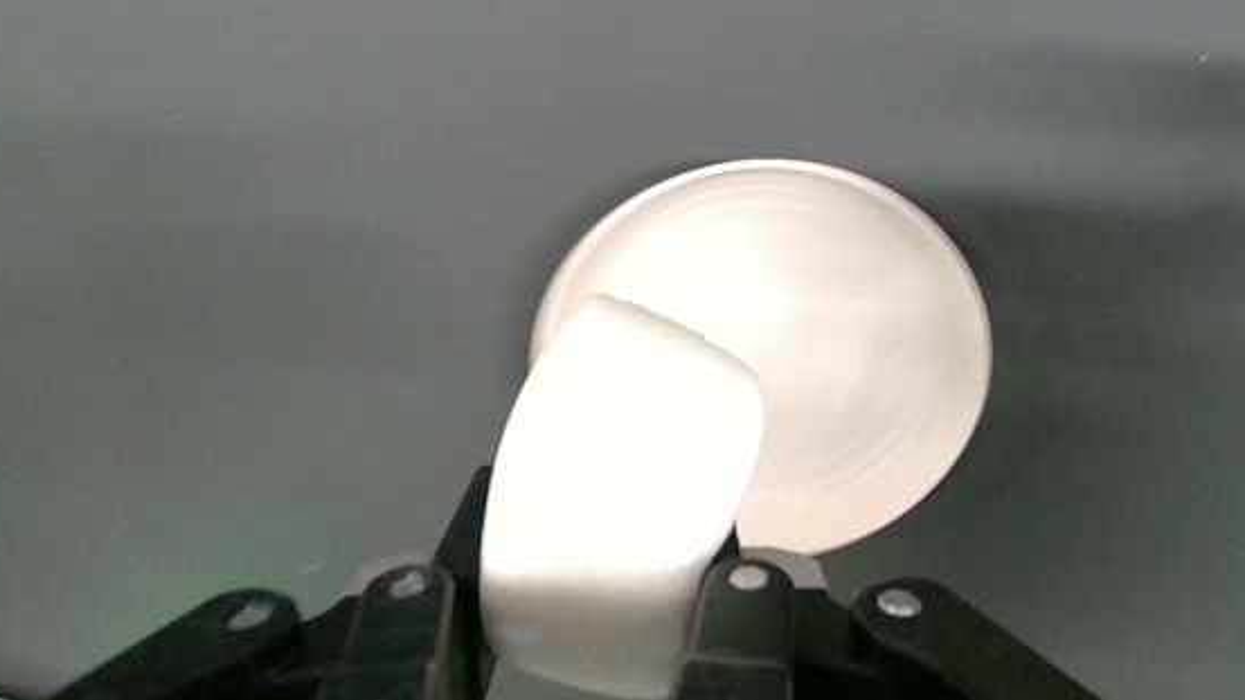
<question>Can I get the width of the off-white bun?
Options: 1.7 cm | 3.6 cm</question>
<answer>3.6 cm</answer>
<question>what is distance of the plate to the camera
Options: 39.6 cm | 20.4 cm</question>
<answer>39.6 cm</answer>
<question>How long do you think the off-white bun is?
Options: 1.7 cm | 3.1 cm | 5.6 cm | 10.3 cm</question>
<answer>5.6 cm</answer>
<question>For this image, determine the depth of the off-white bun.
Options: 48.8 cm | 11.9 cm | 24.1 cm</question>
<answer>11.9 cm</answer>
